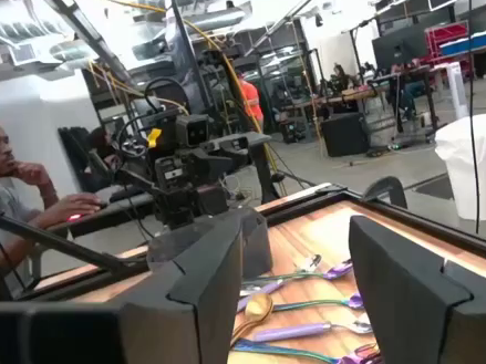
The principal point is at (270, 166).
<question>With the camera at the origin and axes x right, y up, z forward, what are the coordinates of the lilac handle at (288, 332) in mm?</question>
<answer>(23, -195, 421)</answer>
